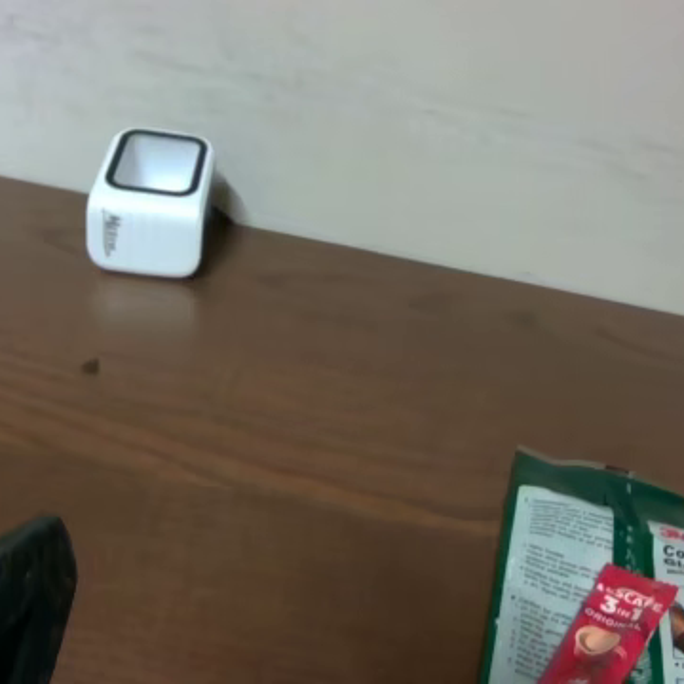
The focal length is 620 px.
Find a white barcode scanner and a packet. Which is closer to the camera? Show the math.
White barcode scanner: pixel (147, 202), depth ≈ 46.9 cm
Packet: pixel (626, 607), depth ≈ 28.2 cm
Depths: 28.2 < 46.9
Closer: packet
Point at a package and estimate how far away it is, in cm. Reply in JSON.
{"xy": [591, 519], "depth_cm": 32.9}
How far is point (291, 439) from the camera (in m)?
0.36
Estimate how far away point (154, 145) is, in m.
0.52
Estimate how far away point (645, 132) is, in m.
0.53
